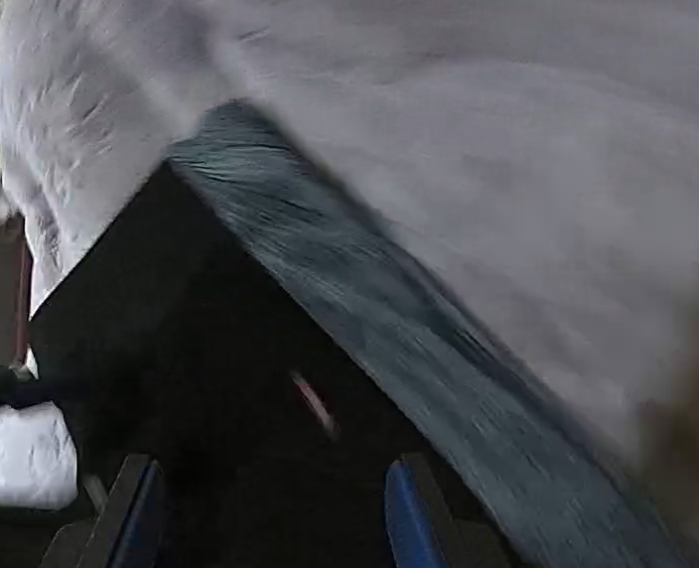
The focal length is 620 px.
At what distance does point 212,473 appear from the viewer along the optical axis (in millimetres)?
211

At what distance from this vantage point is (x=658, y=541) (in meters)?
0.131

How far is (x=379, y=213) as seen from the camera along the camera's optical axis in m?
0.207

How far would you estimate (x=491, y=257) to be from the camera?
18.2 cm

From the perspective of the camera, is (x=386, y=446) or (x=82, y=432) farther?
(x=82, y=432)

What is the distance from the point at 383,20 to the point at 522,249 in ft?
0.363

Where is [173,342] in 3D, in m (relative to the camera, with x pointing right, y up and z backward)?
(-0.068, -0.023, -0.232)

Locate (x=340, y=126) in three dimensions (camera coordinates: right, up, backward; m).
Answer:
(-0.002, 0.059, -0.225)

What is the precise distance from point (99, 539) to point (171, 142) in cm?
19.7

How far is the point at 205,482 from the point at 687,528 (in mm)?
161

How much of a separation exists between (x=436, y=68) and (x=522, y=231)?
7.5cm

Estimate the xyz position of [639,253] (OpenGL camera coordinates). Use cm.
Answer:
(7.9, 0.9, -15.4)

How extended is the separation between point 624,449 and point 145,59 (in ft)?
0.802

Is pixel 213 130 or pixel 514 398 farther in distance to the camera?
pixel 213 130

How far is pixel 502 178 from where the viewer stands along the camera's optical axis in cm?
19.0

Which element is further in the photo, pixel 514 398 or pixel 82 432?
pixel 82 432

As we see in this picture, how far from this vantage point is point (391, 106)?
0.219 m

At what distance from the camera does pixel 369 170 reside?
21.4 cm

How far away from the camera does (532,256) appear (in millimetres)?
174

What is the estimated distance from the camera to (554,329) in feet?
0.531

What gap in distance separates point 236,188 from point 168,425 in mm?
95
